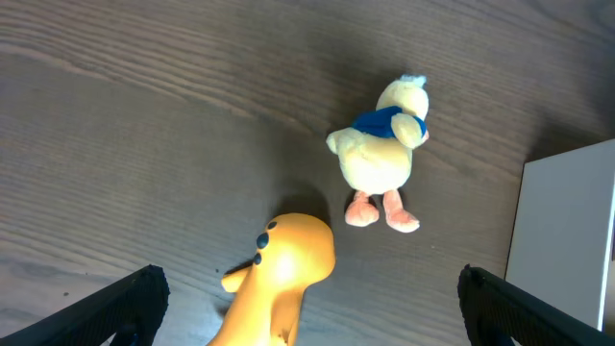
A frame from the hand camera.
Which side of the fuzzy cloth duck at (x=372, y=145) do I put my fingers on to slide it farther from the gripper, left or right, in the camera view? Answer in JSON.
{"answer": "left"}
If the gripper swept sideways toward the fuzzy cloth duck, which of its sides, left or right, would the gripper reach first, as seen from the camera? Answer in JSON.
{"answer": "left"}
